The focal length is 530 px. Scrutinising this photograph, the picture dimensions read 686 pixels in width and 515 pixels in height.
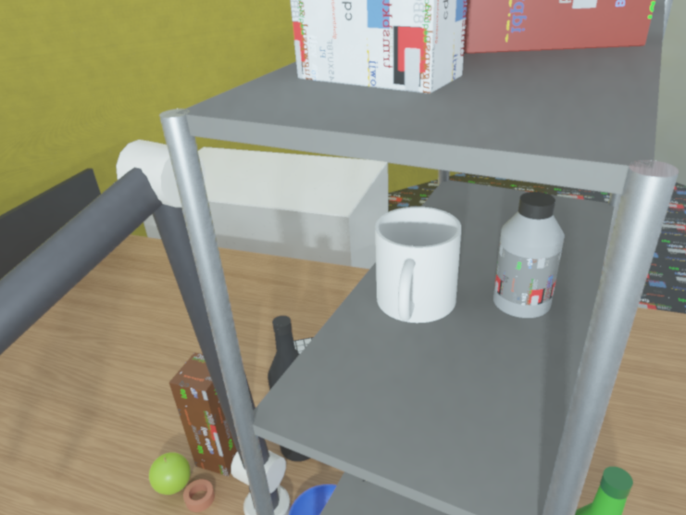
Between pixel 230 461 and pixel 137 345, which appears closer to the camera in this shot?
pixel 230 461

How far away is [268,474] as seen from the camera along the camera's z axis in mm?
796

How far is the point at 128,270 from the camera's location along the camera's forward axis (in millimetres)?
1580

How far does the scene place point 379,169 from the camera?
6.711 ft

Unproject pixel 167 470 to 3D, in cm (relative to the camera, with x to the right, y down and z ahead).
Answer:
(-30.1, 36.3, 90.5)

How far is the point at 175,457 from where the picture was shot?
92.7cm

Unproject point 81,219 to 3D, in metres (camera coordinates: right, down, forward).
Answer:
(-0.230, -0.033, 0.468)

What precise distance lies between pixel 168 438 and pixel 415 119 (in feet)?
3.166

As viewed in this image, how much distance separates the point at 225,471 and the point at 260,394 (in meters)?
0.202

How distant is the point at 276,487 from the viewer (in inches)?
32.53

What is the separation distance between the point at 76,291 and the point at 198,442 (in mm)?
789

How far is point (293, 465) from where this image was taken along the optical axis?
0.971 m

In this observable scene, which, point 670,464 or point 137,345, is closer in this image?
point 670,464

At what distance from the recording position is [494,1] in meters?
0.356

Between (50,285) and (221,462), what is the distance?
60.3cm

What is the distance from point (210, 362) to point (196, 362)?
0.260m

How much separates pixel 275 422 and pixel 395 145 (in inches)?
10.43

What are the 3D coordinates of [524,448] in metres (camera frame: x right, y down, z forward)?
(0.131, 0.138, 0.384)

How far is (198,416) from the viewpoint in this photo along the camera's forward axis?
888 millimetres

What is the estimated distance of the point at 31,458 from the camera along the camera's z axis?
1015 mm
